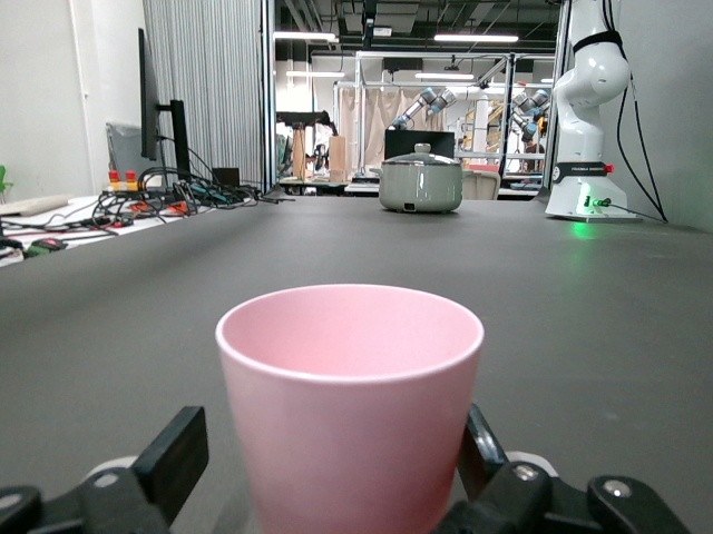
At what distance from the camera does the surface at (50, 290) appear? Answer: 43.0 cm.
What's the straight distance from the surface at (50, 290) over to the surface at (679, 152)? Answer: 125.1 cm.
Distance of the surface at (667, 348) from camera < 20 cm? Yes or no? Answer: No.
